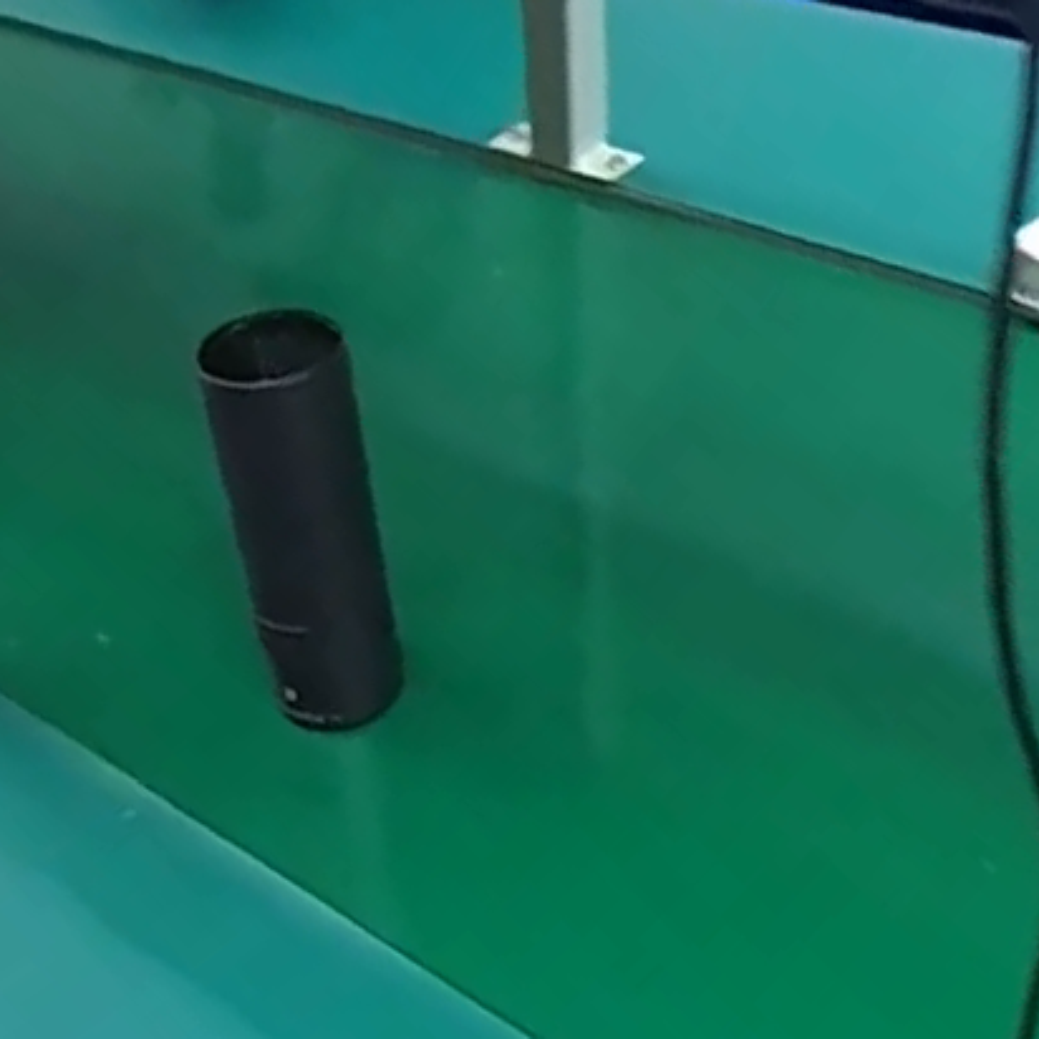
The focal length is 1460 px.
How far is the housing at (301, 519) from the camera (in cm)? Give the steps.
Endpoints: (266, 309), (343, 730)
Real size ≈ 15.7 cm
Size in the image = √((343 - 266)² + (730 - 309)²) = 428 px
Distance = focal length × real size / size in the image = 1460 × 15.7 / 428 = 53.6 cm
